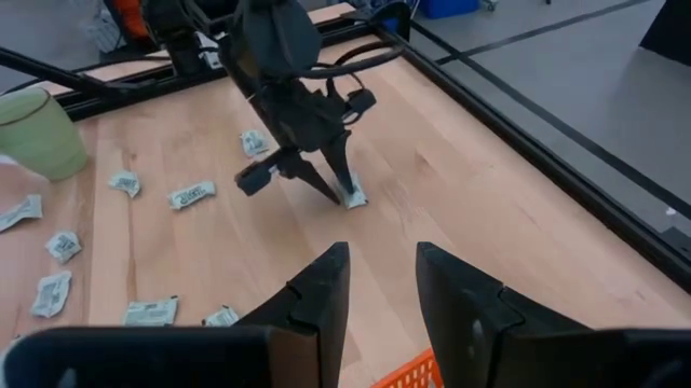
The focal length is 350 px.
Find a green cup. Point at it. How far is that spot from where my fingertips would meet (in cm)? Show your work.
Where the fingertips would meet: at (381, 254), depth ≈ 10.9 cm
Green cup: at (41, 143), depth ≈ 44.5 cm
Forward = object depth - fingertip depth = 44.5 - 10.9 = 33.6 cm
Right of the fingertips ≈ -40.4 cm
Down from the fingertips ≈ -8.5 cm
Total distance = sqrt(forward^2 + right^2 + down^2) = sqrt(33.6^2 + (-40.4)^2 + (-8.5)^2) = 53.2 cm
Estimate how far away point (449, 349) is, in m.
0.080
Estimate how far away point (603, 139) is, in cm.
162.3
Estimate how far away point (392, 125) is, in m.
0.516
